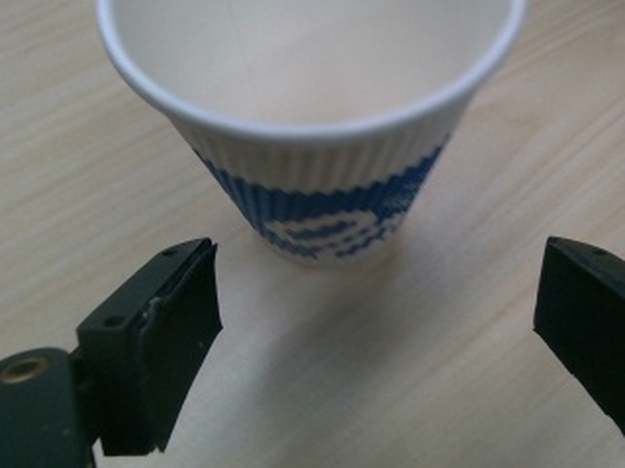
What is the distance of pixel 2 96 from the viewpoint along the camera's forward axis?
187mm

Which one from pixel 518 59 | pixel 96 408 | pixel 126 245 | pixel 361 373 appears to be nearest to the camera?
pixel 96 408

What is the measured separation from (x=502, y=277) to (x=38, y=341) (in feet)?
0.525

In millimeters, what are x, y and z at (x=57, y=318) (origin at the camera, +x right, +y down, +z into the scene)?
(-87, 29, 148)

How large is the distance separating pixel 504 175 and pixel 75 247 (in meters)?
0.164

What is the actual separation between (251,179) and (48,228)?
0.383 ft

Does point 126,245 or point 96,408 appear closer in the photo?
point 96,408

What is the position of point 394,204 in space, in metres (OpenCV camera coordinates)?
(0.021, -0.007, 0.105)

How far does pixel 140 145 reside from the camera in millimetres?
175

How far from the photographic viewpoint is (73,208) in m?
0.165

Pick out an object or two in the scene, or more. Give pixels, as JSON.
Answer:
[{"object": "cup", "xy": [312, 126]}]

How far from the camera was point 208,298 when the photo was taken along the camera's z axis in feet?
0.301

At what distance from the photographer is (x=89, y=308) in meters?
0.149

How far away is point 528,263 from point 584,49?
0.369 ft

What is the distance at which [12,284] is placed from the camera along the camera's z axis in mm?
154

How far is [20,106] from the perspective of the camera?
0.185 meters

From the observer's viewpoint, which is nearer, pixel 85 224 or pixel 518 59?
pixel 85 224

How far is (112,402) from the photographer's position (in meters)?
0.068
